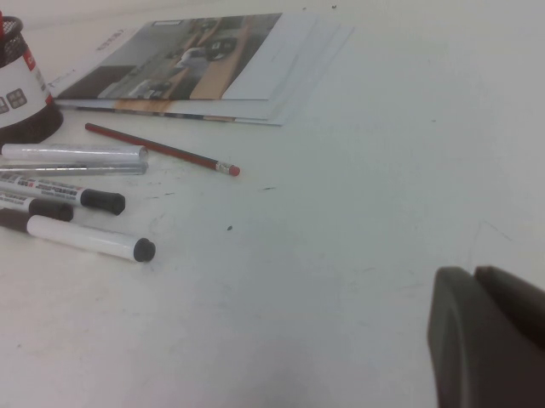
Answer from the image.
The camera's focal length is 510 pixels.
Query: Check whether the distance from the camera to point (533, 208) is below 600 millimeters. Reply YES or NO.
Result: YES.
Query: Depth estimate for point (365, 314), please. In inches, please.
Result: About 11 inches from the camera.
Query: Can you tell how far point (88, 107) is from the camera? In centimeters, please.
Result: Depth: 52 centimeters.
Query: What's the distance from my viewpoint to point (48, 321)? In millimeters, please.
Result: It's about 314 millimeters away.
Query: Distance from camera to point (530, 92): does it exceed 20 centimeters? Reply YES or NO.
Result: YES.
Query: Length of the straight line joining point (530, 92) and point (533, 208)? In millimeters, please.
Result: roughly 147 millimeters
